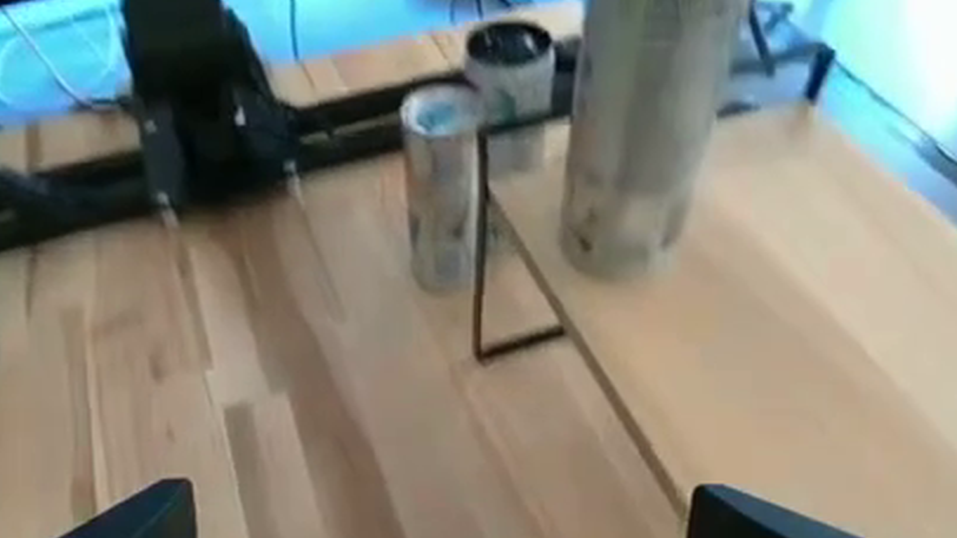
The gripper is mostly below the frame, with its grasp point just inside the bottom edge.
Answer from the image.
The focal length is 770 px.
how far is the hand from the white can at (507, 48) at the finger tips
Measure in meters.

around 0.437 meters

